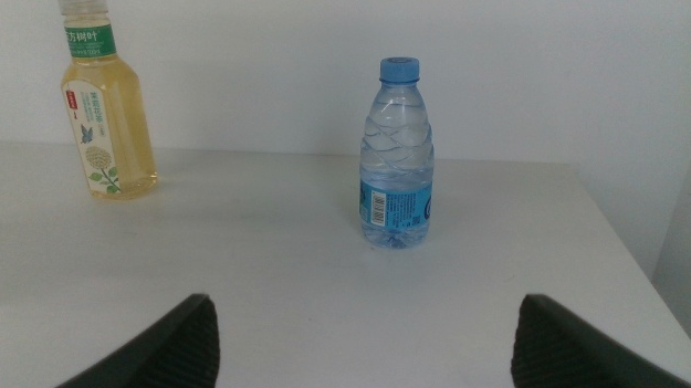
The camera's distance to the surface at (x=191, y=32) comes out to 603 millimetres.
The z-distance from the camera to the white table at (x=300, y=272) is 420 millimetres.
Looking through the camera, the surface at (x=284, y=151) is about 665 millimetres away.
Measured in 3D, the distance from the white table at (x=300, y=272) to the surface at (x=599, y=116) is 412 millimetres.
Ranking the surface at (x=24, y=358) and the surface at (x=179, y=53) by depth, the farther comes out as the surface at (x=179, y=53).
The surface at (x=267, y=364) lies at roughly 328 millimetres from the camera.
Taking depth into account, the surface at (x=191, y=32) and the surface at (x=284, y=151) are 184 millimetres apart.
